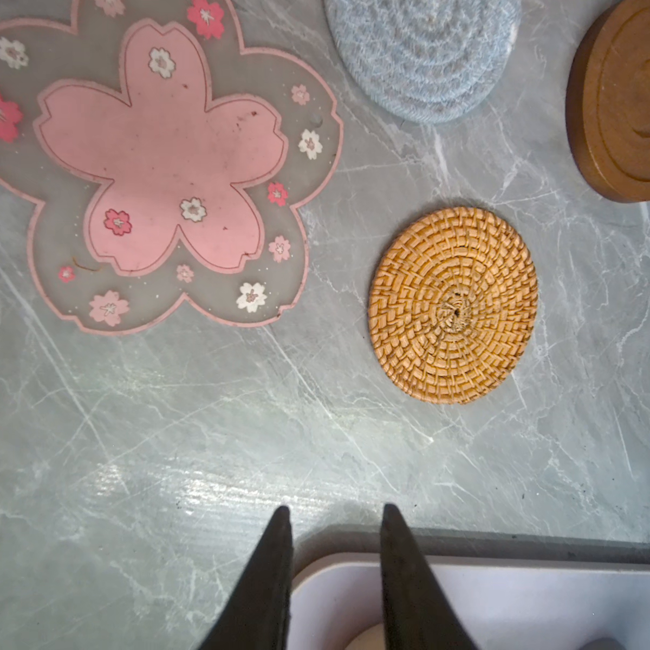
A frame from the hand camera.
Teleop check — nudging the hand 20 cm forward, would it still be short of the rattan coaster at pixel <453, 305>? No
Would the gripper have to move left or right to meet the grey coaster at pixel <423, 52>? Right
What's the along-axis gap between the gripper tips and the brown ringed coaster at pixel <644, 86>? 189 mm
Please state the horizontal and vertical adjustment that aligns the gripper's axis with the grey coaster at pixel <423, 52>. 42 mm to the right, then 117 mm up
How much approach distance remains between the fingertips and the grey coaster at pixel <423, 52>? 152 mm
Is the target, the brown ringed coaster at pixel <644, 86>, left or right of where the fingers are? Right
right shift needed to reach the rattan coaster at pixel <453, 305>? Yes
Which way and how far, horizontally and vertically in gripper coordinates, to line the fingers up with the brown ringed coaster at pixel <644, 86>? 182 mm to the right, then 106 mm up
